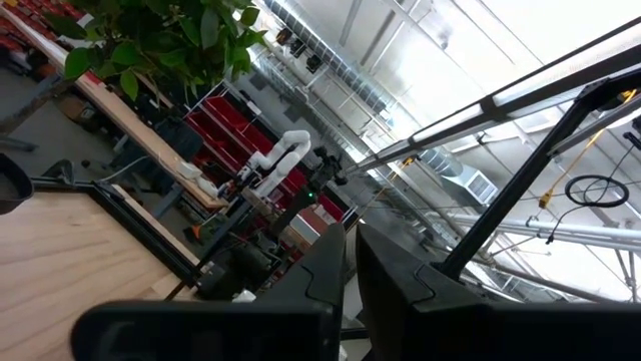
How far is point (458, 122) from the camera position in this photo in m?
2.38

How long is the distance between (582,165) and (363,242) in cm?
375.0

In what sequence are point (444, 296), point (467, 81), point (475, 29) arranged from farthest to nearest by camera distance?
point (467, 81), point (475, 29), point (444, 296)

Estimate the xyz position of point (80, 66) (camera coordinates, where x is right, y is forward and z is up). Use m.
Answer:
(-0.231, 0.306, 0.111)

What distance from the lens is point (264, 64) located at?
181.96 inches

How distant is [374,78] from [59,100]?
3.67 meters

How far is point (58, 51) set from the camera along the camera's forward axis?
2.24 metres

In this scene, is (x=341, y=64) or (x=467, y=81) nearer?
(x=467, y=81)

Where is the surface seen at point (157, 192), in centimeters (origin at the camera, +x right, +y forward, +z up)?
(-187.7, 368.0, -9.5)

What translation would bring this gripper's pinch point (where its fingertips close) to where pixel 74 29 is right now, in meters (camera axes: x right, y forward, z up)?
(-0.256, 0.208, 0.171)

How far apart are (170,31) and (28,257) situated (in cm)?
35.6

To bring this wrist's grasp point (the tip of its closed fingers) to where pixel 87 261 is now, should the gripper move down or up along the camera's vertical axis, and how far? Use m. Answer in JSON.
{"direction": "down", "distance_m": 0.102}

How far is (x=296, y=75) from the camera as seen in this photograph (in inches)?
178.40

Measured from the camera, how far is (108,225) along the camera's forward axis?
650mm

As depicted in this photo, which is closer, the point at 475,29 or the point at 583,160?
the point at 475,29

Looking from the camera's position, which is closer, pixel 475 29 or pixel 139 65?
pixel 139 65

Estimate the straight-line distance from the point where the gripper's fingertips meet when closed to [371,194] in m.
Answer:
4.64

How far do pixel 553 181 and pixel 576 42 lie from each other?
1.54m

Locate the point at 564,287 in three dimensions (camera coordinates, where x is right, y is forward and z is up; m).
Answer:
(2.909, 3.860, -1.245)

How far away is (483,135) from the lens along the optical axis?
3568mm

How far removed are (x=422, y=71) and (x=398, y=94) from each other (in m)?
0.64

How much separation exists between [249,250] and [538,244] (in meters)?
4.39

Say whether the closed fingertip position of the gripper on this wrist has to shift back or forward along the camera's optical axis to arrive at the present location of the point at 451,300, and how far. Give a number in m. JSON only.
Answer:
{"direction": "back", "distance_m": 0.051}

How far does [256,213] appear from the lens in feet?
7.92

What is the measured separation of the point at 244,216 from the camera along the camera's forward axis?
2456 mm

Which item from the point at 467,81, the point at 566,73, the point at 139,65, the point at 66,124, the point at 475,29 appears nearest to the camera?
the point at 139,65

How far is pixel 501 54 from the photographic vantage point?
2654 millimetres
